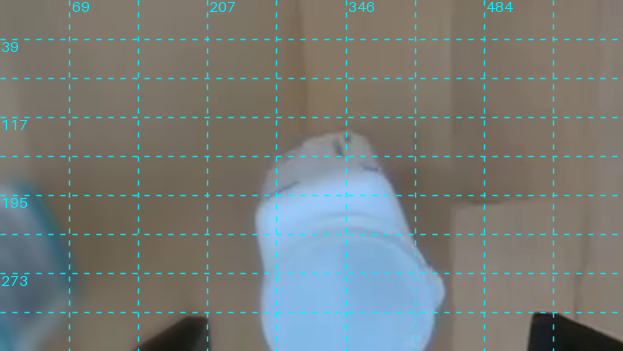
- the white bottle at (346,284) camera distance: 133 mm
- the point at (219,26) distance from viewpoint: 202 mm
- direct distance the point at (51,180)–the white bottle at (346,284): 127 mm
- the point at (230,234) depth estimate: 219 mm
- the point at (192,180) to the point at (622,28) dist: 147 mm
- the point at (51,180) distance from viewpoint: 214 mm
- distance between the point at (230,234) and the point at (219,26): 69 mm
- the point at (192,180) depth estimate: 214 mm
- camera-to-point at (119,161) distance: 212 mm
